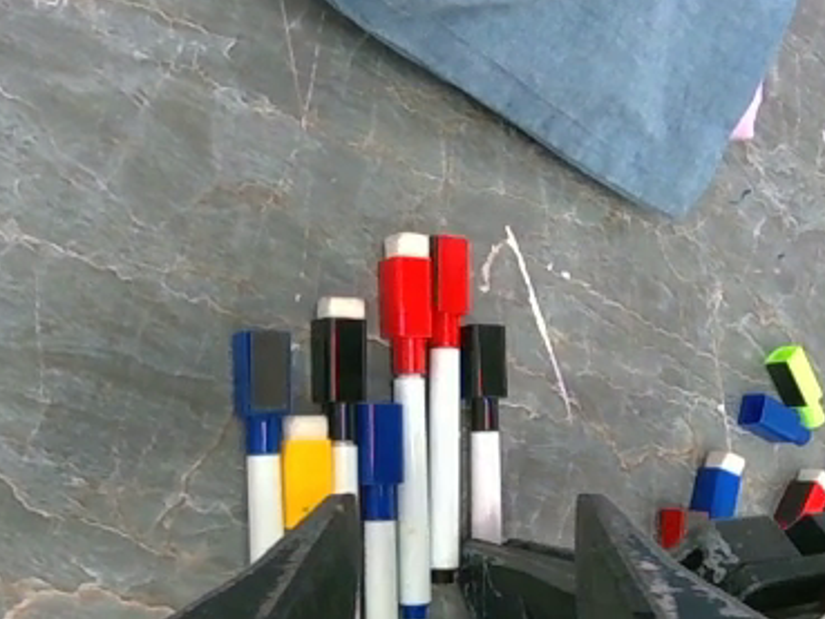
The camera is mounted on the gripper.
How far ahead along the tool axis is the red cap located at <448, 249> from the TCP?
12.2 centimeters
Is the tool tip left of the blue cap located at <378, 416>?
no
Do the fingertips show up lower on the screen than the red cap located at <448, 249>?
yes
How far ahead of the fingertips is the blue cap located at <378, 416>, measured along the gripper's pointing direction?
7.5 centimeters
